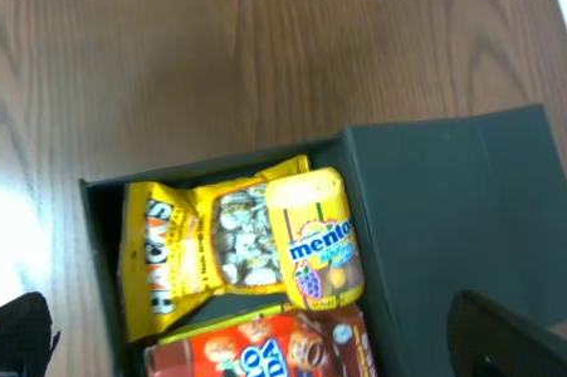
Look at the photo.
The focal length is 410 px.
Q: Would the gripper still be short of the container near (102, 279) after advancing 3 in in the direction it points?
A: Yes.
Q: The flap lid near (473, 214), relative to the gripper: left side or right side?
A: Right.
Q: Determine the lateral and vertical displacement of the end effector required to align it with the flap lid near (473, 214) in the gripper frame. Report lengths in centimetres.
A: 19.5 cm to the right and 10.3 cm down.
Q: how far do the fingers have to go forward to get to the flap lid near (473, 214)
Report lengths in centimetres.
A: About 23.1 cm.
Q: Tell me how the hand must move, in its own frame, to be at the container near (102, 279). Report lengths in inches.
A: 3.5 in to the left, 3.7 in down and 5.2 in forward.
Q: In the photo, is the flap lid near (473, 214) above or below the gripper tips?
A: Above.
